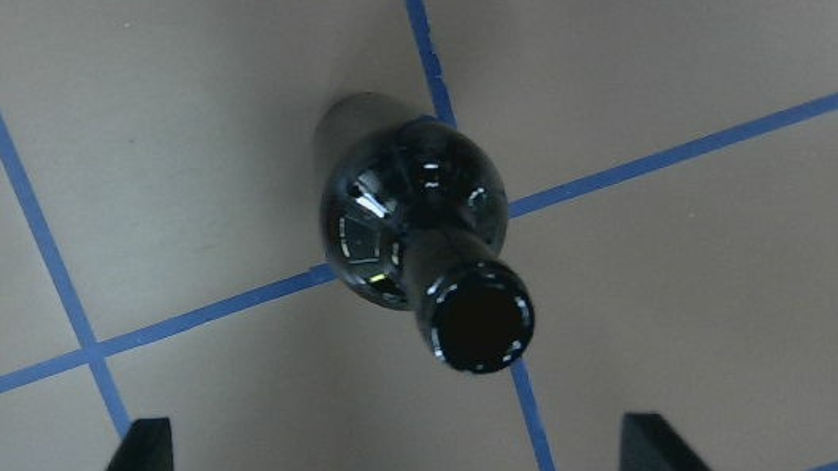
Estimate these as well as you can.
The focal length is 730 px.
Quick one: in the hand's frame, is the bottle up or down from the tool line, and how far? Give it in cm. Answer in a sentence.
According to the wrist camera, the bottle sits relative to the claw's center line at 3.6 cm up.
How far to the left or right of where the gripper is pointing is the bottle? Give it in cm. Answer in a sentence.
Lining my fingers up with the bottle takes a sideways move of 1.4 cm to the right.
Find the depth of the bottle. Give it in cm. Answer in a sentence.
Judging by eye, the bottle is 25.0 cm from the camera.
